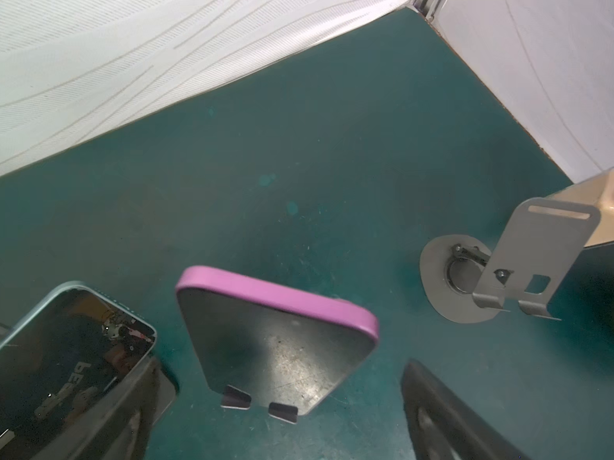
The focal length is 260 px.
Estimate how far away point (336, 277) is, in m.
0.263
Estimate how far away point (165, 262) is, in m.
0.264
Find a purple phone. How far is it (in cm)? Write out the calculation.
Pixel: (279, 340)
Edge pixels: (187, 329), (353, 370)
Size in pixels = sqrt((353 - 187)^2 + (370 - 329)^2) = 171 px
Actual size: about 6.8 cm
Depth = focal length * actual size / size in pixels = 260 * 6.8 / 171 = 10.3 cm
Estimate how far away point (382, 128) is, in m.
0.316
